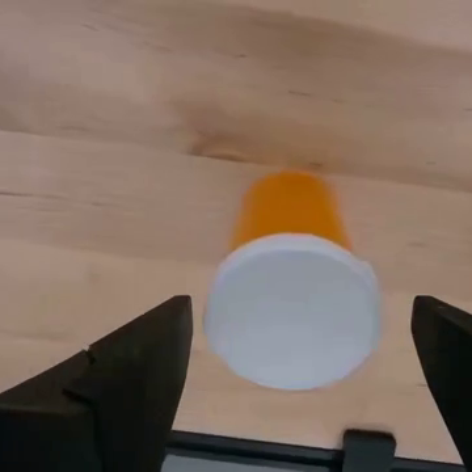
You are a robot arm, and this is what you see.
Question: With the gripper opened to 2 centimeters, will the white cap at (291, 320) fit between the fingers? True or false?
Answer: False.

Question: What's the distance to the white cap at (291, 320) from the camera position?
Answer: 4.2 inches.

